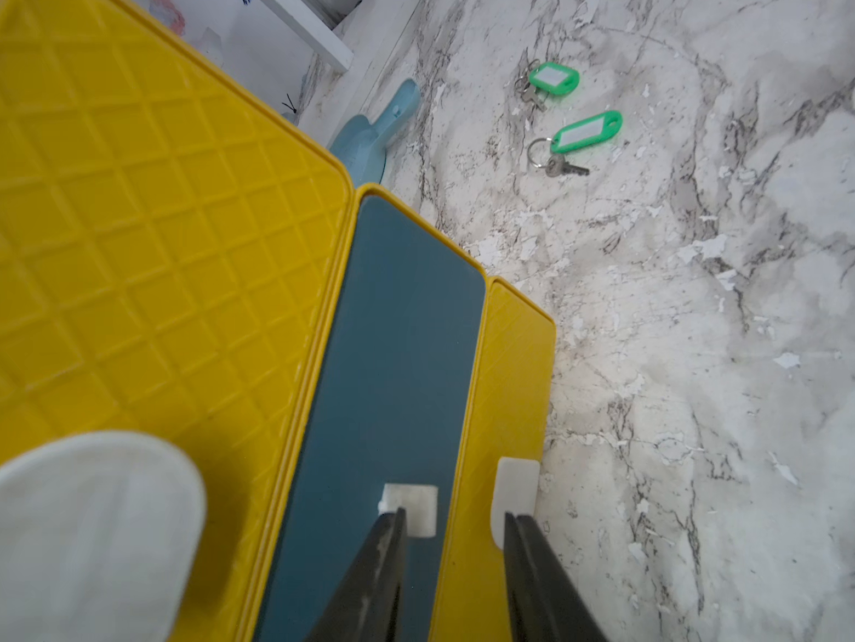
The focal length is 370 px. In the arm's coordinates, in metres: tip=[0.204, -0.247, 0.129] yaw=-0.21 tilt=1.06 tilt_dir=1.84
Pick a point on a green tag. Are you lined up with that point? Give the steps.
Green tag: at (597, 128)
Spot straight below the gripper: (607, 512)
Gap right in the image ~ 0.032 m (as if seen from straight overhead; perspective puts the point's pixel left of the landing spot)
Gap up in the image ~ 0.212 m
Image right, in the arm's axes = (cos(yaw), sin(yaw)) = (cos(-0.21), sin(-0.21)) = (0.978, -0.208)
Image up, in the arm's axes = (-sin(yaw), cos(yaw)) = (0.208, 0.978)
Move = gap right * image right + gap up * image up = 0.032 * (0.978, -0.208) + 0.212 * (0.208, 0.978) = (0.075, 0.201) m
Target = tip + move = (0.204, -0.247) + (0.075, 0.201) = (0.279, -0.046) m
Distance to move = sqrt(0.075**2 + 0.201**2) = 0.215 m
Lined up (within 0.02 m)? 0.215 >= 0.02, so no
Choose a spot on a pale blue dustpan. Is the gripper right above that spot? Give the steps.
Pale blue dustpan: at (359, 144)
Spot straight below the gripper: (607, 512)
Gap right in the image ~ -0.213 m
Gap up in the image ~ 0.355 m
Image right, in the arm's axes = (cos(yaw), sin(yaw)) = (cos(-0.21), sin(-0.21)) = (0.978, -0.208)
Image up, in the arm's axes = (-sin(yaw), cos(yaw)) = (0.208, 0.978)
Move = gap right * image right + gap up * image up = -0.213 * (0.978, -0.208) + 0.355 * (0.208, 0.978) = (-0.134, 0.391) m
Target = tip + move = (0.204, -0.247) + (-0.134, 0.391) = (0.070, 0.144) m
Distance to move = sqrt((-0.134)**2 + 0.391**2) = 0.413 m
Lined up (within 0.02 m)? 0.413 >= 0.02, so no
